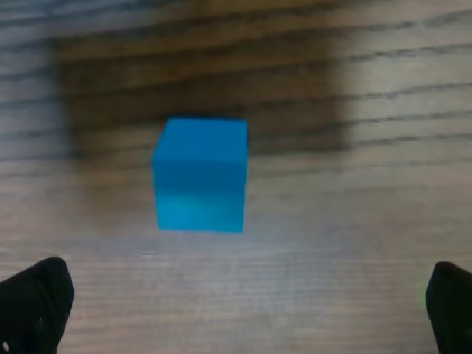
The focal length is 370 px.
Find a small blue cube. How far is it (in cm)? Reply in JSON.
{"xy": [200, 152], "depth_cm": 10.4}
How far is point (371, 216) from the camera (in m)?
0.145
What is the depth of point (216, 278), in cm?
16.0
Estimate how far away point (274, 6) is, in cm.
10.4
